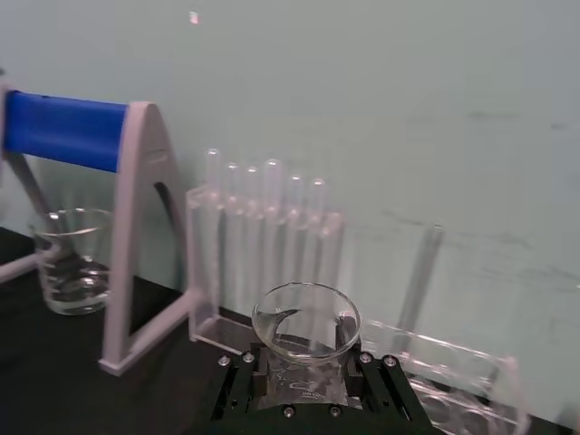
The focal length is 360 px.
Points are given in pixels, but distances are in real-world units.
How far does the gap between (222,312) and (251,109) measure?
0.857ft

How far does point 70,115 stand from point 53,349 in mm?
258

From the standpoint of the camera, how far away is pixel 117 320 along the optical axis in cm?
36.1

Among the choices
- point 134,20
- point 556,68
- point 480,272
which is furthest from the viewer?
point 134,20

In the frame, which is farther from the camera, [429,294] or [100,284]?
[100,284]

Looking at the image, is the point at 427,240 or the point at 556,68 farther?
the point at 427,240

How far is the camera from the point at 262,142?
390 millimetres

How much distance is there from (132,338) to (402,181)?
1.106ft

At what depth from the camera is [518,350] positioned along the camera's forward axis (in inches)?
13.46

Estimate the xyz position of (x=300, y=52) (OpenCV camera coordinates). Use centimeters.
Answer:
(1.2, -15.9, 34.1)

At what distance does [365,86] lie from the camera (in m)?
0.324

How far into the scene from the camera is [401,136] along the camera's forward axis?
1.067 ft

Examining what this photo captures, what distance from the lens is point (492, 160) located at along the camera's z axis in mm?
300

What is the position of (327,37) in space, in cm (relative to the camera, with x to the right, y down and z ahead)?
(3.6, -16.5, 32.5)

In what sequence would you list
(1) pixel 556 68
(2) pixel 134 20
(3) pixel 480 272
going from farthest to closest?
(2) pixel 134 20, (3) pixel 480 272, (1) pixel 556 68

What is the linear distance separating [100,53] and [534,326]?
0.575 metres

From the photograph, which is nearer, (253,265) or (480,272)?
(480,272)

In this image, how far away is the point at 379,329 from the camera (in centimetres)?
38.5

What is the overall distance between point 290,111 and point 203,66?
0.115m

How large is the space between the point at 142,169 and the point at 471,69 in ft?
0.996

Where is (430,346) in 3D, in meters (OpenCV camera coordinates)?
(0.148, 0.134, 0.368)

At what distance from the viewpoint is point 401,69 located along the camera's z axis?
0.307 meters

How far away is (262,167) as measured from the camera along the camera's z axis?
1.312 feet
